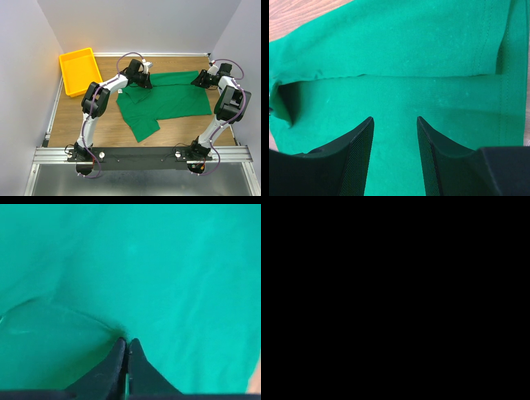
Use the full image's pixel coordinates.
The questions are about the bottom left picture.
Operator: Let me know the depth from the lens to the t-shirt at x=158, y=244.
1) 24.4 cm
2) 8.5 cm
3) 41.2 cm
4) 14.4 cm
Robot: 1
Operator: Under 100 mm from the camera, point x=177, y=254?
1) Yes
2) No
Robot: 2
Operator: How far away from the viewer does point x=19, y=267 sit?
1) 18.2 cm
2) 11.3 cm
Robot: 1
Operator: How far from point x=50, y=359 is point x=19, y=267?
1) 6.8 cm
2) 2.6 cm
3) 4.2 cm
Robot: 1
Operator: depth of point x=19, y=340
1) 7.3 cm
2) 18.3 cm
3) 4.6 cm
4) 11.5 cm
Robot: 2
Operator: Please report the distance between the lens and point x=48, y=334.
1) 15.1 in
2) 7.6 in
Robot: 2
